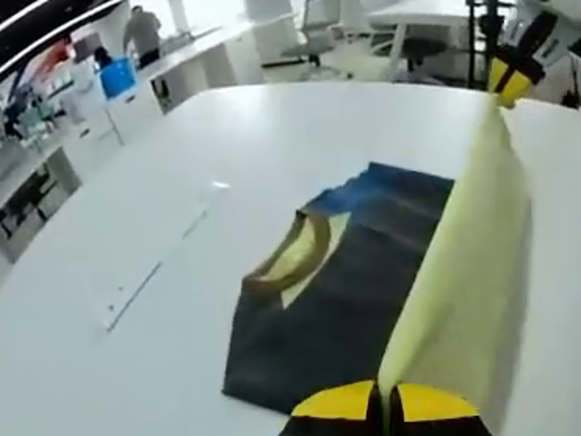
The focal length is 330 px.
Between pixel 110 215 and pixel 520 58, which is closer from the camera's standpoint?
pixel 520 58

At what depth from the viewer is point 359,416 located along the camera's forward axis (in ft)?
0.269

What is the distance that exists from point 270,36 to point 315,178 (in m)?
3.453

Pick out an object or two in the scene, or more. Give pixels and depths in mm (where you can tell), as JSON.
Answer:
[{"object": "yellow-brown neckline", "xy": [284, 254], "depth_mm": 384}, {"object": "thin pale strip", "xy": [132, 294], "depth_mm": 422}, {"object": "white table", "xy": [83, 402]}]

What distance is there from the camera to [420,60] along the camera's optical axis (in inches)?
93.42

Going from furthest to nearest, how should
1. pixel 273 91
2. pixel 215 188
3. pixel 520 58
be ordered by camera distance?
pixel 273 91, pixel 215 188, pixel 520 58

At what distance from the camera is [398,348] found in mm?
117

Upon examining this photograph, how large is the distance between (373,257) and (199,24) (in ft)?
21.453

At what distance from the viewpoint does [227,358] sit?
0.303 metres

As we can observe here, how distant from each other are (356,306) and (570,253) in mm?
243

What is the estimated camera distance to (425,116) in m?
0.554

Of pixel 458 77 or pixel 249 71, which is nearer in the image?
pixel 458 77

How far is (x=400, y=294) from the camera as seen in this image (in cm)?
29.8

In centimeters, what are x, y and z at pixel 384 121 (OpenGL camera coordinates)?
(16.4, 17.8, -57.2)

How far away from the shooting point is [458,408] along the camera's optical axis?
7.7 centimetres

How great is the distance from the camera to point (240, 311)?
1.123ft

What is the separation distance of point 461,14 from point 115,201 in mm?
1953

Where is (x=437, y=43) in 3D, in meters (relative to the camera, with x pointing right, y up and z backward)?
(1.087, 1.452, -2.236)
